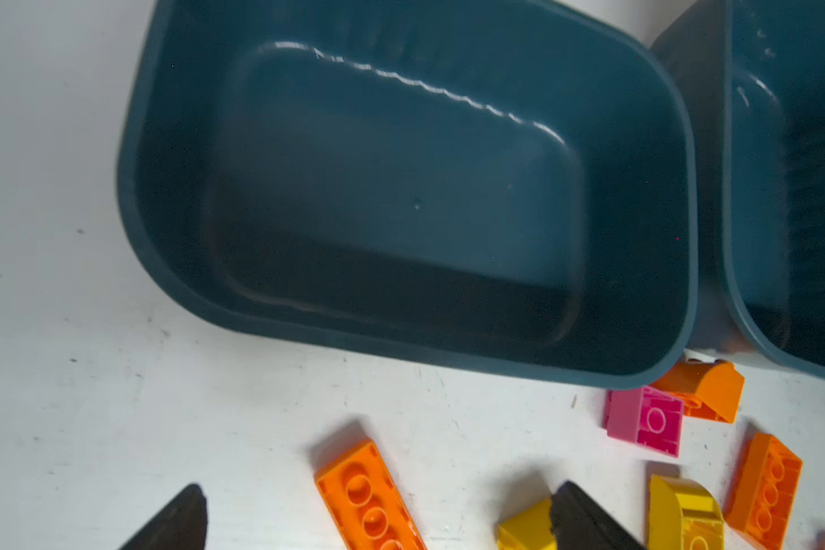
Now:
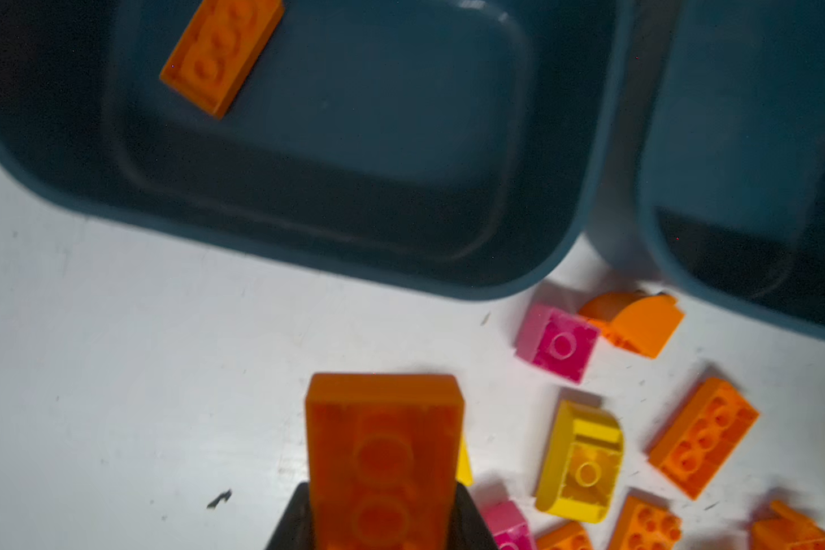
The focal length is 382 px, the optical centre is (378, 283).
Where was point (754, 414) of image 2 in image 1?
[798, 463]
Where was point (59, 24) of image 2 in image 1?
[183, 131]
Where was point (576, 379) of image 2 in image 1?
[673, 451]
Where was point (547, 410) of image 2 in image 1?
[639, 487]
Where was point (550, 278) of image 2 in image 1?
hidden
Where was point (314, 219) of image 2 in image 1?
[415, 316]
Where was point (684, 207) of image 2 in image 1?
hidden
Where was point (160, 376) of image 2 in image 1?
[252, 517]
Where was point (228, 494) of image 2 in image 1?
out of view
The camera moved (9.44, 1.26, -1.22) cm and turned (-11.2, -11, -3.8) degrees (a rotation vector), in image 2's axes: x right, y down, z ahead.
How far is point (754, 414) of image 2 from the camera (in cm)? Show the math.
In image 1: (798, 463)
Lens distortion: small, but non-square pixels can throw off triangulation
Depth ≈ 22.6 cm
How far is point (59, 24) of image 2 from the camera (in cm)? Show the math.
In image 1: (183, 131)
Lens distortion: small, but non-square pixels can throw off triangulation
Depth ≈ 16.6 cm
